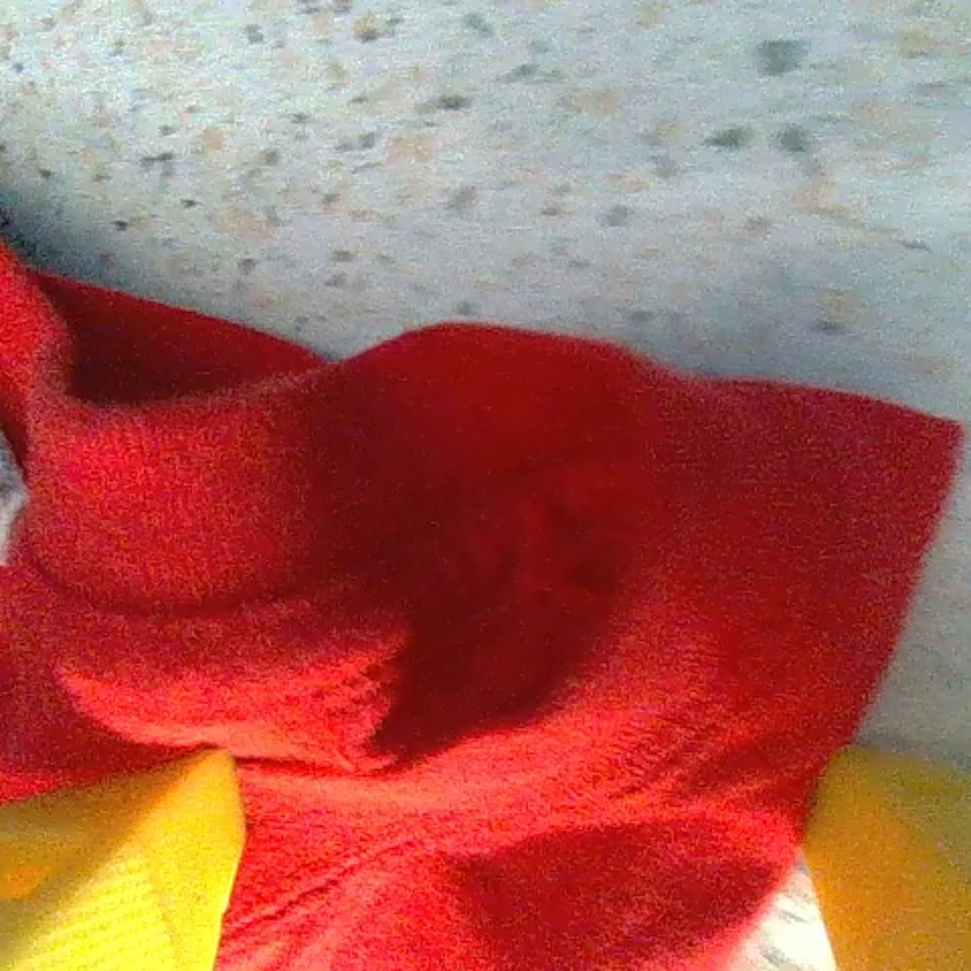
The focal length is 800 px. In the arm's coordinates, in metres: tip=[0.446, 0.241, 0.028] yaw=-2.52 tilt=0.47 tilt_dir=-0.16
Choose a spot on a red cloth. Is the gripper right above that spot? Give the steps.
Red cloth: at (524, 587)
Where the gripper would land: (518, 787)
Gap right in the image: about 0.000 m
Gap up in the image: about 0.023 m
Image right, in the arm's axes = (cos(yaw), sin(yaw)) = (cos(-2.52), sin(-2.52)) = (-0.813, -0.582)
Image up, in the arm's axes = (-sin(yaw), cos(yaw)) = (0.582, -0.813)
Move = gap right * image right + gap up * image up = 0.000 * (-0.813, -0.582) + 0.023 * (0.582, -0.813) = (0.013, -0.019) m
Goal = tip + move = (0.446, 0.241) + (0.013, -0.019) = (0.459, 0.222) m
Length of the move = sqrt(0.013^2 + (-0.019)^2) = 0.023 m
Lined up (within 0.02 m)? 0.023 >= 0.02, so no
